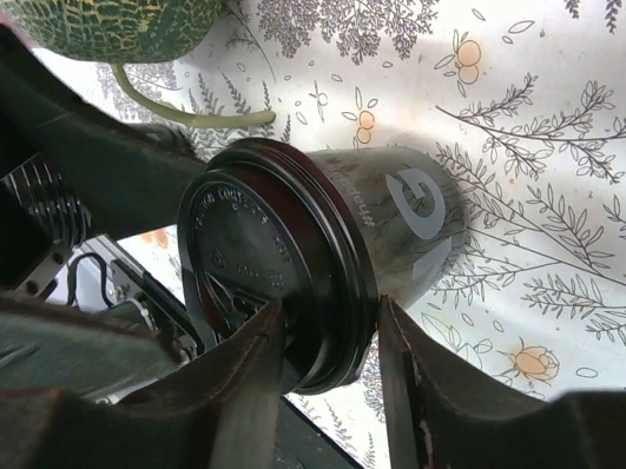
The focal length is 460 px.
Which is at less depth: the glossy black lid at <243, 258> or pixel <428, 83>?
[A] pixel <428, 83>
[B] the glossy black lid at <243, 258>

B

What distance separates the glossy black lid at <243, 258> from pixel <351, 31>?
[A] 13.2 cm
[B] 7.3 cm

A

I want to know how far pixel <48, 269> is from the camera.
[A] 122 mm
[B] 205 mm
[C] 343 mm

B

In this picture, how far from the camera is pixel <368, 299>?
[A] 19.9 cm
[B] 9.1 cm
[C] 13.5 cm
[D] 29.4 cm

C

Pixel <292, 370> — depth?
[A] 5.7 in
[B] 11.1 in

A

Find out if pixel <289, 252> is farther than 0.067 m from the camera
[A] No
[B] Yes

B

